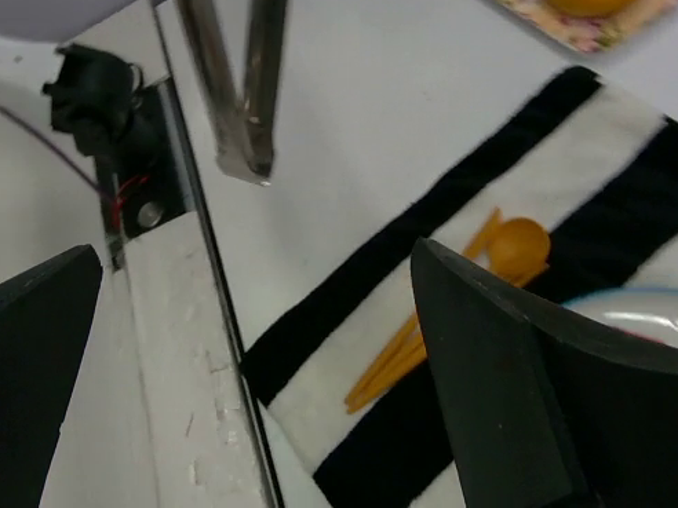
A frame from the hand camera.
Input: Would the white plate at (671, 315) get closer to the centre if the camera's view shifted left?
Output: No
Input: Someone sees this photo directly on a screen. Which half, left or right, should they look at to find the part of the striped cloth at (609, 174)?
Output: Right
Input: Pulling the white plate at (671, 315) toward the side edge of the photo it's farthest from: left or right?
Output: Left
